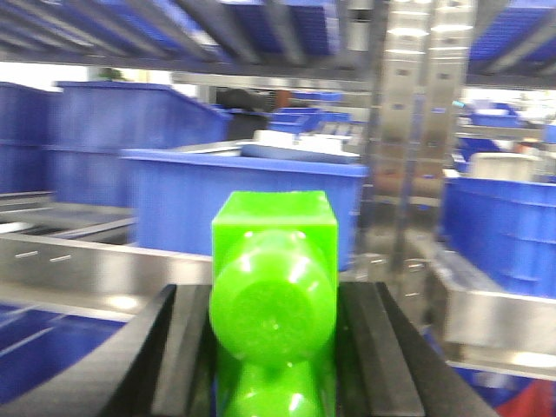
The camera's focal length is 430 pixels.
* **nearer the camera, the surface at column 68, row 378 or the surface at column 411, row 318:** surface at column 68, row 378
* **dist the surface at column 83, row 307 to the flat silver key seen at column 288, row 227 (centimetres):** flat silver key not visible
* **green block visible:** yes
